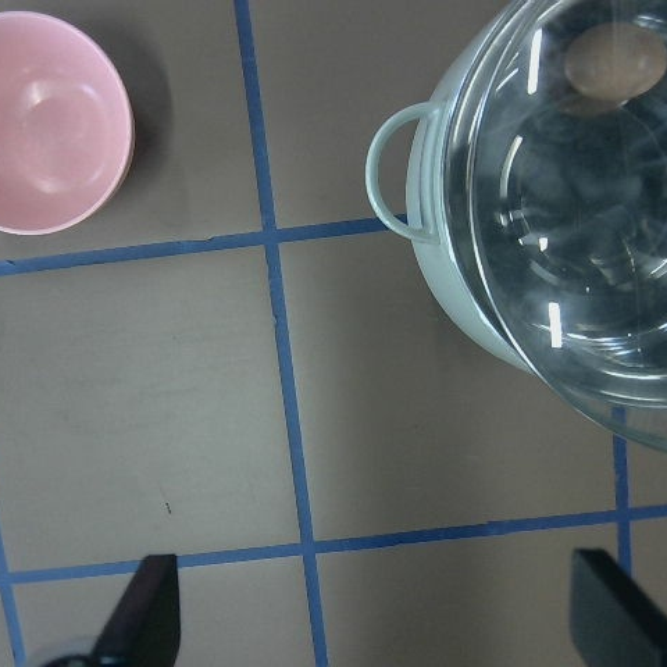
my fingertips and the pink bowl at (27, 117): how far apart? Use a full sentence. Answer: The distance separating the pink bowl at (27, 117) from the fingertips is 40.3cm.
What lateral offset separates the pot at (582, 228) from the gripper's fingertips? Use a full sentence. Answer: Lining my fingers up with the pot at (582, 228) takes a sideways move of 15.8cm right.
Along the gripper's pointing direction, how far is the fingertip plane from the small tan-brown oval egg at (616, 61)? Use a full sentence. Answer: Projected onto the approach axis, the distance from the fingertips to the small tan-brown oval egg at (616, 61) comes to 22.3cm.
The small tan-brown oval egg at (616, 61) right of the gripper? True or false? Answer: true
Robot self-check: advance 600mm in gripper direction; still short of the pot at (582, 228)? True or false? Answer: false
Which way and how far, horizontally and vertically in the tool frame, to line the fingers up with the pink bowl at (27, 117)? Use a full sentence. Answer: To center the pink bowl at (27, 117) on the tool axis, the gripper moves 21.1cm left and 17.6cm up.
